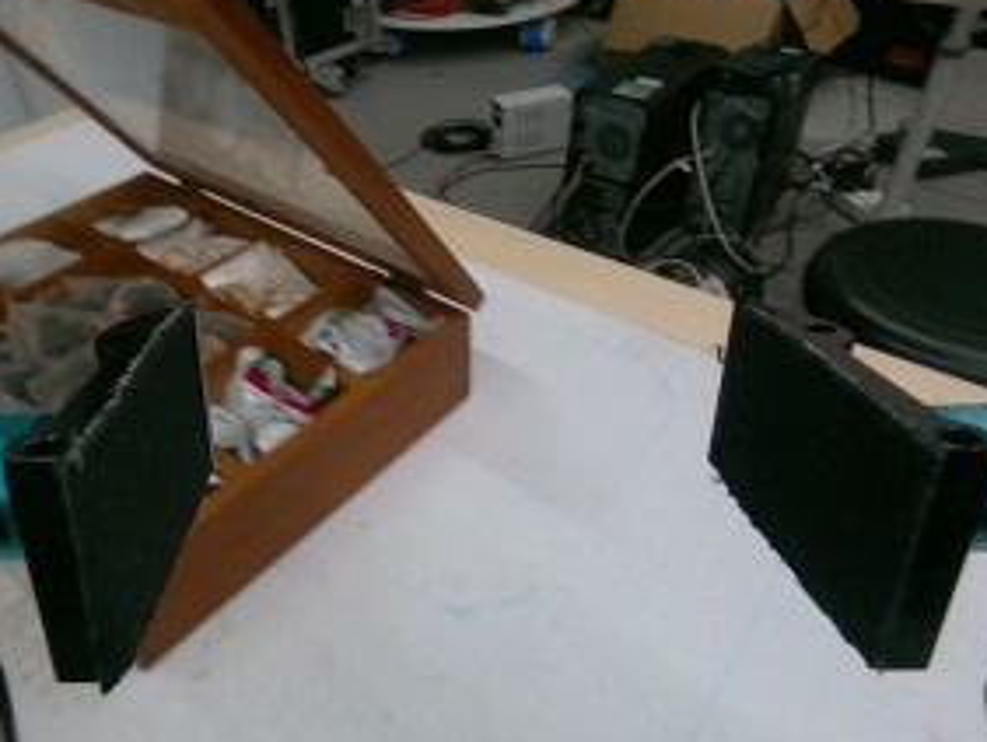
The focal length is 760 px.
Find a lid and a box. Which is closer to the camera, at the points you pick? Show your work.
Lid: at (64, 19), depth: about 29.1 cm
Box: at (813, 29), depth: about 218.5 cm
Depths: 29.1 < 218.5
Closer: lid
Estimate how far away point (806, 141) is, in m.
2.021
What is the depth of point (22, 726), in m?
0.267
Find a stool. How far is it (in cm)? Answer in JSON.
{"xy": [957, 295], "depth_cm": 79.4}
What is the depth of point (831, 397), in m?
0.086
